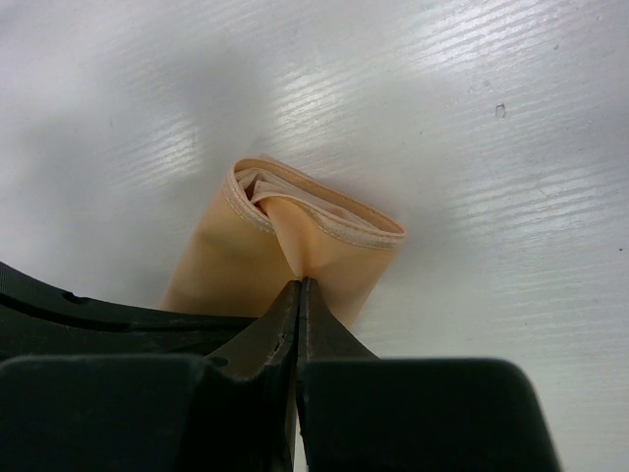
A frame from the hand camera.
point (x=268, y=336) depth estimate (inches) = 4
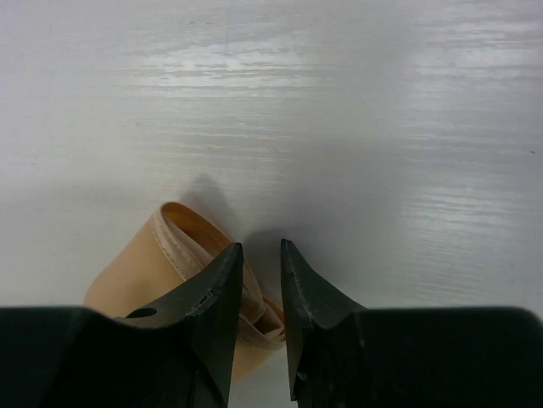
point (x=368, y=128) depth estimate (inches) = 5
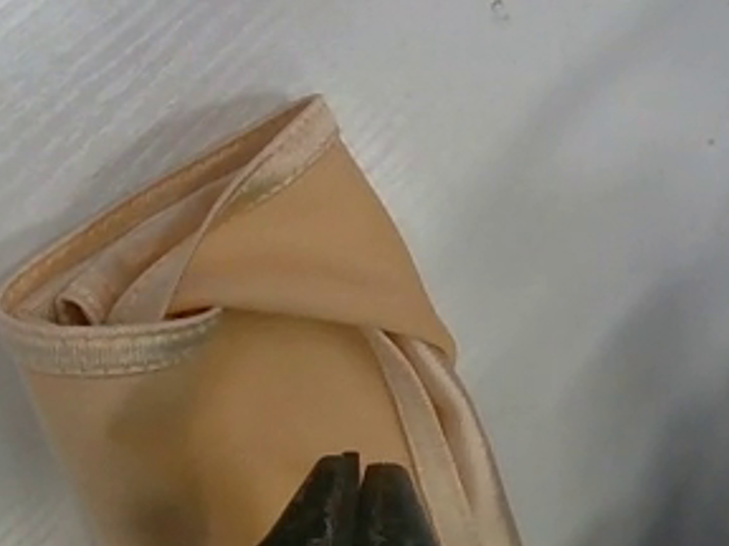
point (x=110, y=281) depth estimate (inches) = 7
